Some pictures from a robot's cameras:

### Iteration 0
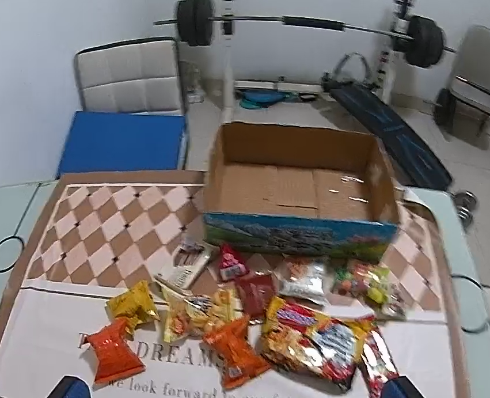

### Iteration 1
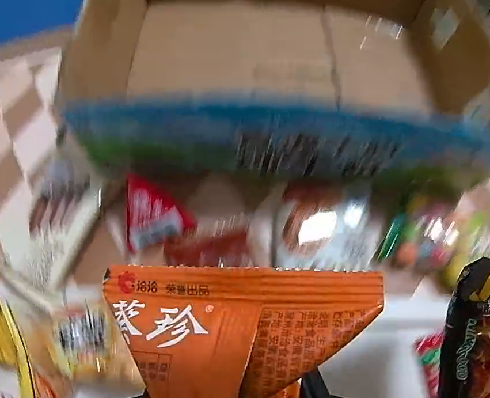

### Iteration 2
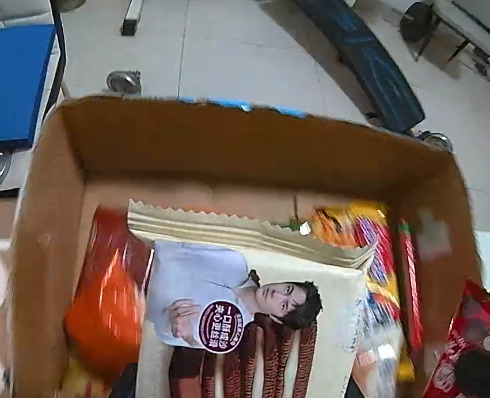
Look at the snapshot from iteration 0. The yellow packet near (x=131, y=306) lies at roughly 53.4 centimetres from the camera.
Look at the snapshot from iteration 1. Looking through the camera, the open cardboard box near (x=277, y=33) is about 33.3 centimetres away.
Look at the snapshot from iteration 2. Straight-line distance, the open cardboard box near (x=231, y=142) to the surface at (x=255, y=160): 3.5 centimetres.
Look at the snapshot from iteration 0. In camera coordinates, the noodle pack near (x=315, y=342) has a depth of 49.6 centimetres.
